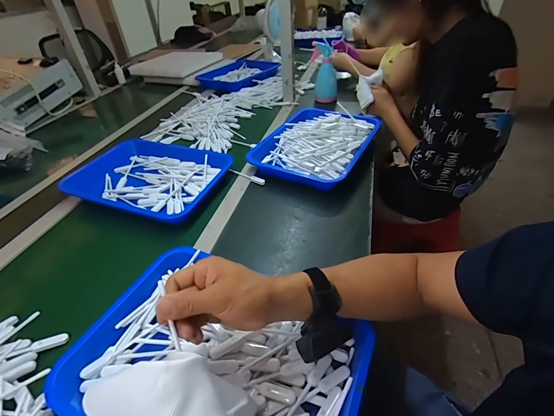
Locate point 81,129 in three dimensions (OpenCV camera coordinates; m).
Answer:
(-0.830, -0.334, 1.250)

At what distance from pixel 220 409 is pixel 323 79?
1.062 meters

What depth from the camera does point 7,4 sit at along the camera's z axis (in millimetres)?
1871

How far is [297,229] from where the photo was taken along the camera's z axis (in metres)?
0.603

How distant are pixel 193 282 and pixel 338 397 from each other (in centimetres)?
21.9

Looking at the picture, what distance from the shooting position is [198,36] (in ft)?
6.869

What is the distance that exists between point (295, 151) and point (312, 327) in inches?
19.71

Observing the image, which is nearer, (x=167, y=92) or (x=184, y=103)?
(x=184, y=103)

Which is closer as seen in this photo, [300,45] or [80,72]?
[80,72]

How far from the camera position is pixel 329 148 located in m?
0.744

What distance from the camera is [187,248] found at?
0.519 metres

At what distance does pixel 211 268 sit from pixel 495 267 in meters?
0.293

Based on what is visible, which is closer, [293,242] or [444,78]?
[293,242]

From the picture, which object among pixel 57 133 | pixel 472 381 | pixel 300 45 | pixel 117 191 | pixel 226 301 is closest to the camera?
pixel 226 301

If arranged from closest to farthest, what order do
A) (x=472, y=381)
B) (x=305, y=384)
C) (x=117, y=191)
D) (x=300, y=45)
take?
1. (x=305, y=384)
2. (x=117, y=191)
3. (x=472, y=381)
4. (x=300, y=45)

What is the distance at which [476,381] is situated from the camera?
1019mm

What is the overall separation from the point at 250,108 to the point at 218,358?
0.916 meters

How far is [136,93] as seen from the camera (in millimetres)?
1508

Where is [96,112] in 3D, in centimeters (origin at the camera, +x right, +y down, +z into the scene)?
(-83.3, -44.2, 135.5)

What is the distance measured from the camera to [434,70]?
110.2 cm

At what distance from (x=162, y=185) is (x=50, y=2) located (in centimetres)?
97.0

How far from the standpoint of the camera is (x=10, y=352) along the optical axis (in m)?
0.434

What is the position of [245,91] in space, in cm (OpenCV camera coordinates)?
(-12.6, -46.8, 118.1)
